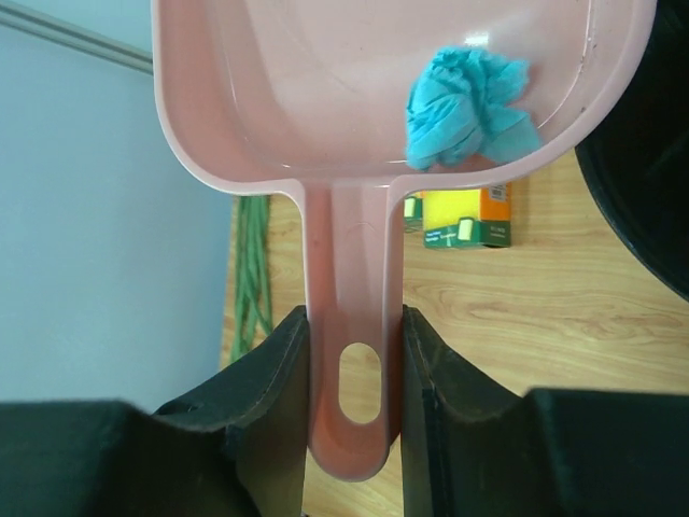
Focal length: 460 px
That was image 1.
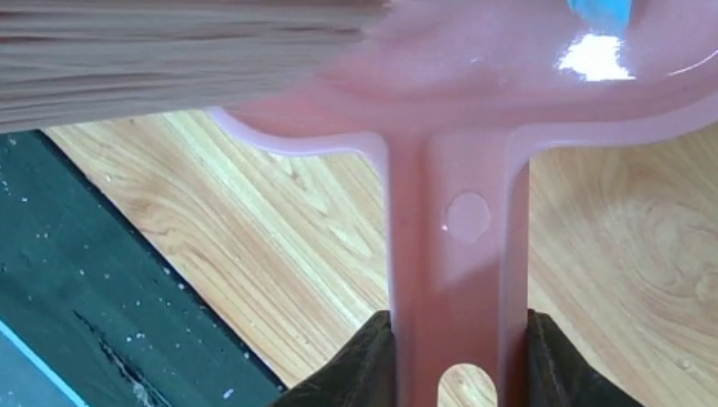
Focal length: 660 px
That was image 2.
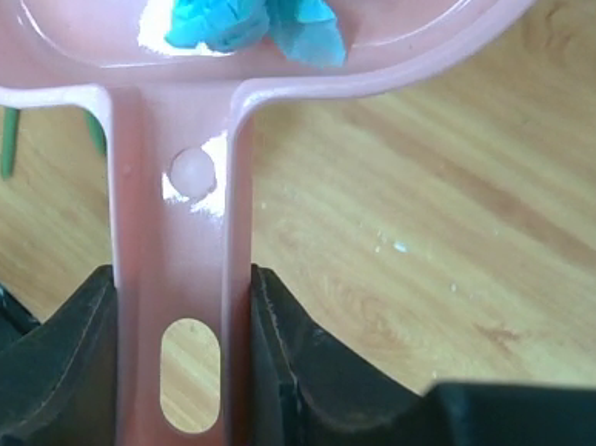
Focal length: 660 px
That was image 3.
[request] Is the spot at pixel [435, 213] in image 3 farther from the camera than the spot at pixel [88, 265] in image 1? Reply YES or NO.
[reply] NO
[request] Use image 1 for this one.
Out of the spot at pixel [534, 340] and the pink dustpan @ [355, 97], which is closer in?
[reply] pink dustpan @ [355, 97]
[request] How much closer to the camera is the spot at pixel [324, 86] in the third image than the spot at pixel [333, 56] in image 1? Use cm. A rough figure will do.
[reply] 3
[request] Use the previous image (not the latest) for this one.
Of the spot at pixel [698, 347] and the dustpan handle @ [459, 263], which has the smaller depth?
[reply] dustpan handle @ [459, 263]
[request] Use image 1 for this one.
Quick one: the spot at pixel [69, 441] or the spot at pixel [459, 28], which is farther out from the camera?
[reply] spot at pixel [459, 28]
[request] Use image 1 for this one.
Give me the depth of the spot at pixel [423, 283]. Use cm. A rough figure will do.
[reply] 59
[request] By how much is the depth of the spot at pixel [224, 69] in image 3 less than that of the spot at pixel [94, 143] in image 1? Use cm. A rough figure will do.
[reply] 67
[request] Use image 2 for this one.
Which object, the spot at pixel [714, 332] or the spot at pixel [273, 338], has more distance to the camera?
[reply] spot at pixel [273, 338]
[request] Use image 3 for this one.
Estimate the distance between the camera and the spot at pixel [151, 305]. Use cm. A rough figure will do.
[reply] 12
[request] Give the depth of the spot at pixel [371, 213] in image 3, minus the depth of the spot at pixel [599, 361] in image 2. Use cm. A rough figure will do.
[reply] 23
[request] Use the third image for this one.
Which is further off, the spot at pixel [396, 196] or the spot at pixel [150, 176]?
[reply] spot at pixel [396, 196]
